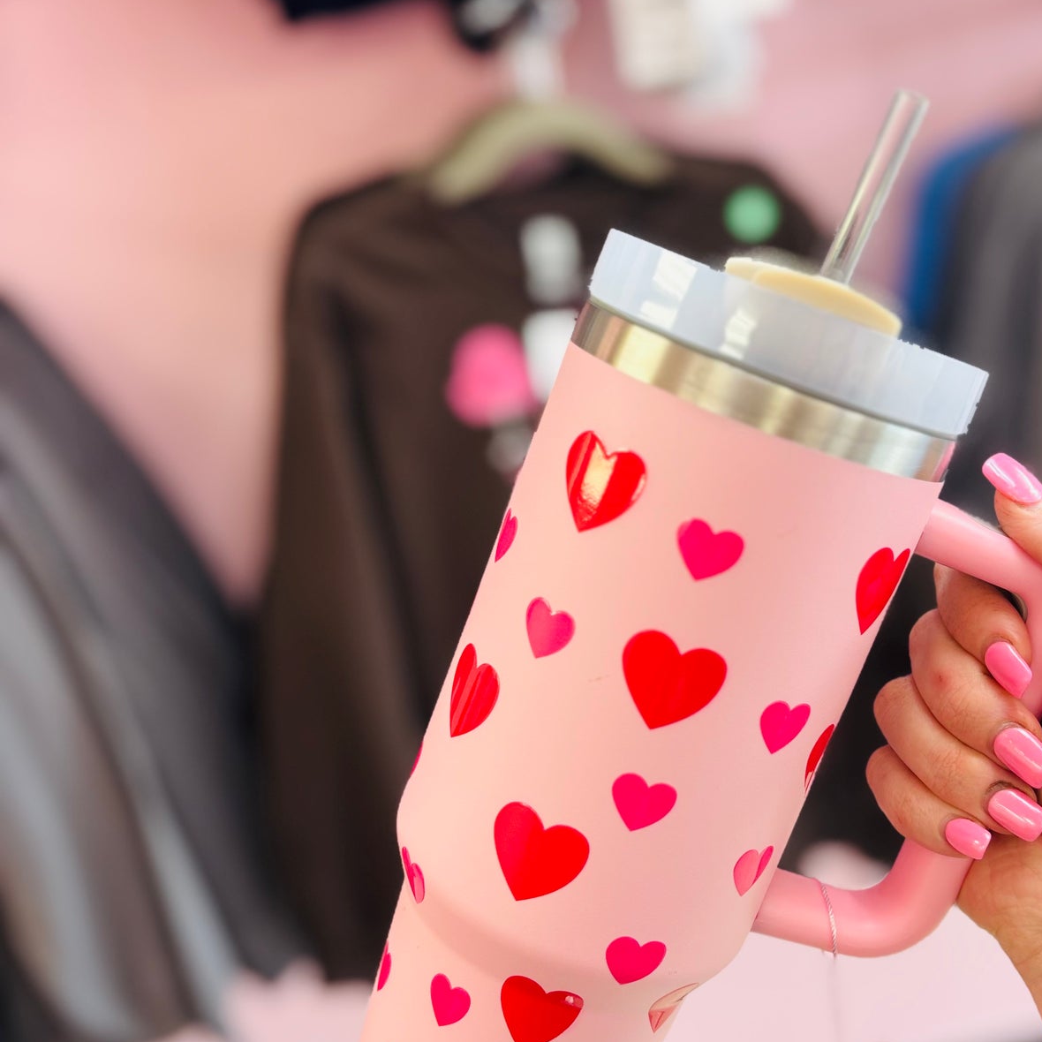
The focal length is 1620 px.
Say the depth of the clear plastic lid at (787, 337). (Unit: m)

0.390

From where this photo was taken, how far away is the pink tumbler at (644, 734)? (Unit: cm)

40.4

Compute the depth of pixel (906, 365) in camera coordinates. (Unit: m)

0.395

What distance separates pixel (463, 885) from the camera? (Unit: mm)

421

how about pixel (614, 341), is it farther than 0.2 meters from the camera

yes

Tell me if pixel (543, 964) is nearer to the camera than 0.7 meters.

yes

